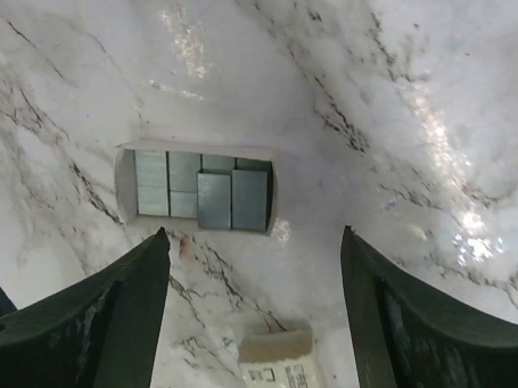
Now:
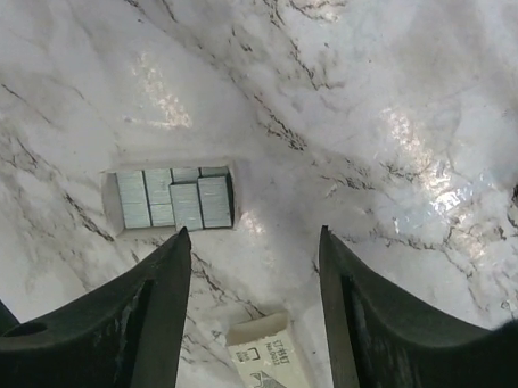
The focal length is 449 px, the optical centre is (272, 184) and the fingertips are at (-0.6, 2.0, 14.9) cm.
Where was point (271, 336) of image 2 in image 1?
[292, 359]
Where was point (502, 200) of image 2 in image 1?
out of view
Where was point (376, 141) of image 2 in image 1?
[454, 153]
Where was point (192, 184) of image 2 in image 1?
[224, 176]
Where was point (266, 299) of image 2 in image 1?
[290, 313]
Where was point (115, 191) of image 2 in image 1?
[131, 170]
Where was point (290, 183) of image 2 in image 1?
[341, 188]
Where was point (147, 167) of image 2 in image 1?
[172, 148]
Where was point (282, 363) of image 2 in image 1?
out of view
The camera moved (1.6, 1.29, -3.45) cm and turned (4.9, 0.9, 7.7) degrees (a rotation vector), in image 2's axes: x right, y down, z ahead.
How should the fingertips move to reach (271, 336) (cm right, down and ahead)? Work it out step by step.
In image 1: (292, 359)
Lens distortion: small
Corrected for the turn = (292, 359) rotated by (-4.9, -0.9, -7.7) degrees = (312, 401)
Disparity in y = 401 - 336 = 65 px
Pixels from centre = 401 - 184 = 217 px
Depth = (focal length · move down - pixels from centre · move ahead) / disparity = (449 · 1.29 - 217 · (-3.45)) / 65 = (579.21 - (-748.65)) / 65 = 1327.86 / 65 = 20.4 cm
Right of the camera = (x - centre x) · depth / focal length = (271 - 272) · 20.4 / 449 = 0.0 cm
Down from the camera = (y - centre y) · depth / focal length = (336 - 184) · 20.4 / 449 = 6.9 cm
From the fingertips = (right, down, depth) - fingertips = (0.0, 6.9, 20.4) - (-0.6, 2.0, 14.9) = (0.6, 4.9, 5.5) cm
Between the fingers? no
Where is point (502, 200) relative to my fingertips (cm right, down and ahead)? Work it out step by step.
In image 1: out of view, so can't triangulate
Depth ≈ 19.7 cm
Right of the camera = (x - centre x) · depth / focal length = (502 - 272) · 19.7 / 449 = 10.1 cm
Down from the camera = (y - centre y) · depth / focal length = (200 - 184) · 19.7 / 449 = 0.7 cm
From the fingertips = (right, down, depth) - fingertips = (10.1, 0.7, 19.7) - (-0.6, 2.0, 14.9) = (10.7, -1.3, 4.8) cm
Between the fingers? no
